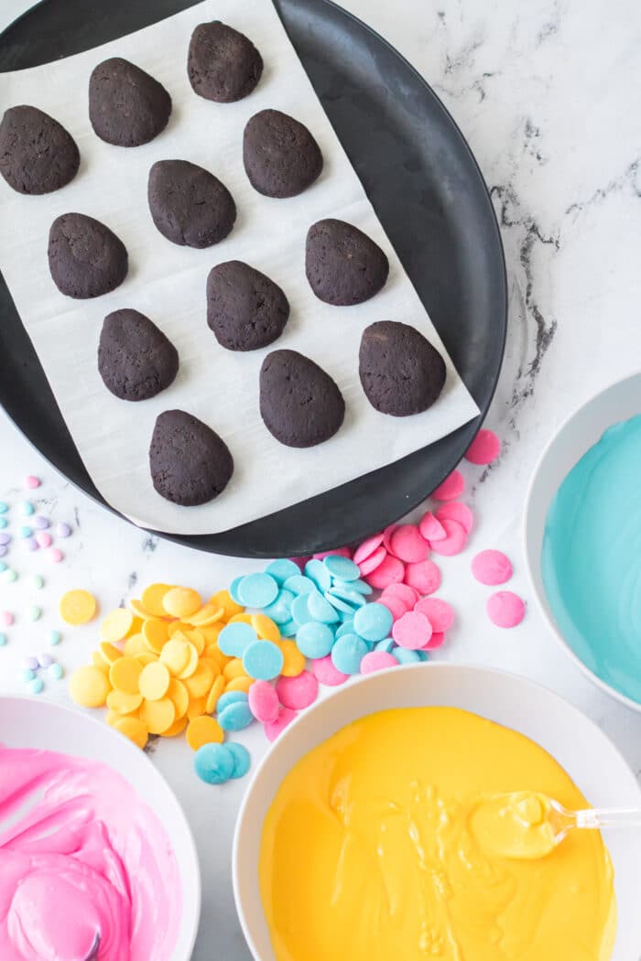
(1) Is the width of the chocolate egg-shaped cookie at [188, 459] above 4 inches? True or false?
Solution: False
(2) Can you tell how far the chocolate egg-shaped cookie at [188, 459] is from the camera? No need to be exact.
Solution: In camera coordinates, the chocolate egg-shaped cookie at [188, 459] has a depth of 30 inches.
